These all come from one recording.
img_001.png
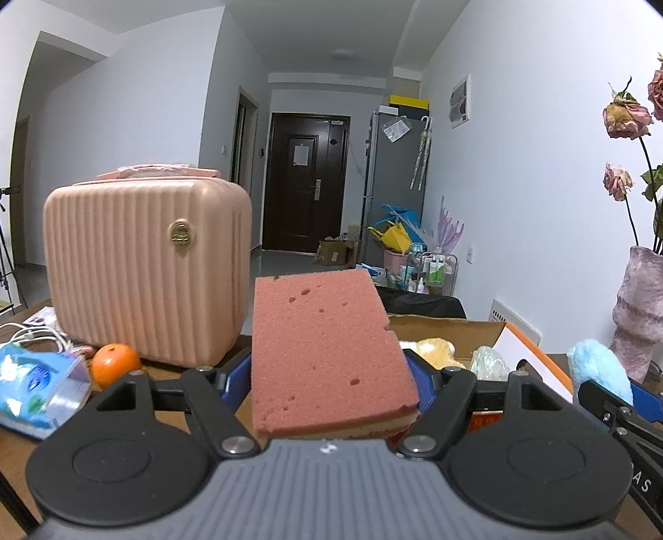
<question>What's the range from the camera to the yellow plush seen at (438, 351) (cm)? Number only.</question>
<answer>36.3</answer>
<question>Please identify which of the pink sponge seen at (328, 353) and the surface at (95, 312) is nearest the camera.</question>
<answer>pink sponge seen at (328, 353)</answer>
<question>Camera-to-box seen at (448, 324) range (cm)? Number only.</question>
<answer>44.1</answer>
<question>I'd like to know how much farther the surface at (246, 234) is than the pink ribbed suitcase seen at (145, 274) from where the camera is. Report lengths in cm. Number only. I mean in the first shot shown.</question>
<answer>9.7</answer>
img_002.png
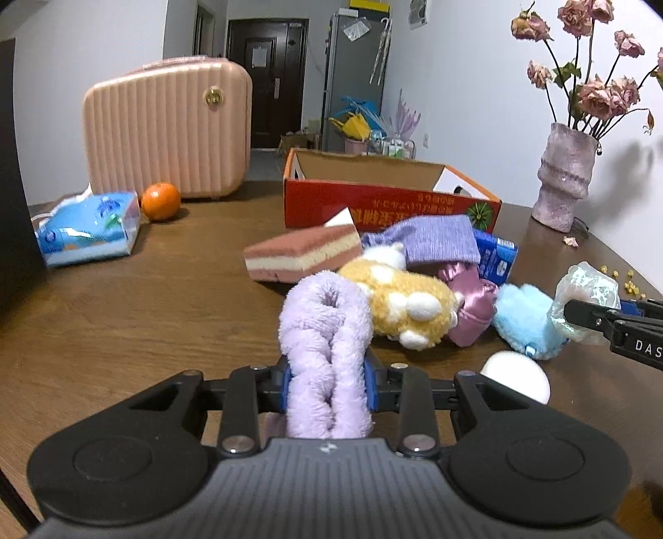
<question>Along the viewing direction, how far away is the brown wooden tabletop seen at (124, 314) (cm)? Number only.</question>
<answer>24.9</answer>
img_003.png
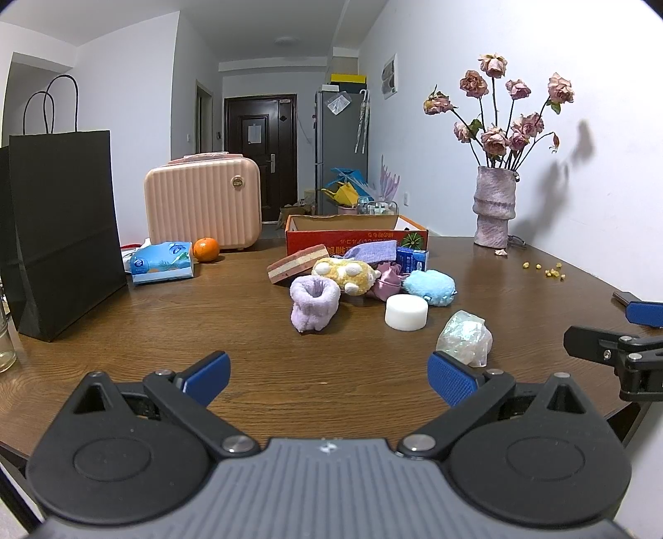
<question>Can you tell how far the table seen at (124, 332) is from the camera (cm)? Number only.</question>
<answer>38.9</answer>
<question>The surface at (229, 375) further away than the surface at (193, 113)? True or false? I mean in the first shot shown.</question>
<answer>false</answer>
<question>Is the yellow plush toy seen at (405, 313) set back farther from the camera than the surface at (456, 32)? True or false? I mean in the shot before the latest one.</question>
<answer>false</answer>
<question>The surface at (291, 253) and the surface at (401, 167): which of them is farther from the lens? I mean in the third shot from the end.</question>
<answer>surface at (291, 253)</answer>
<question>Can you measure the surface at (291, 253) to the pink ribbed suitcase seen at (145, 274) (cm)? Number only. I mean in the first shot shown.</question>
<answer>438.6</answer>
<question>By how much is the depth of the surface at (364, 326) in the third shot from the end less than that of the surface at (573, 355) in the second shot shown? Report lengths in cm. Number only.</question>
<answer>10.4</answer>
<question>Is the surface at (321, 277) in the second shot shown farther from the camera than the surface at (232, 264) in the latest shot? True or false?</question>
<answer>false</answer>
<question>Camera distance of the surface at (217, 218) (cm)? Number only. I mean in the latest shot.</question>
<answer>73.3</answer>
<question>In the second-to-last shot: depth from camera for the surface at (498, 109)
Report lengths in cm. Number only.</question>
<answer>103.2</answer>
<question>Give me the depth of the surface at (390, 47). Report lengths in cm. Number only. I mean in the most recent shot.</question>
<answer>207.7</answer>
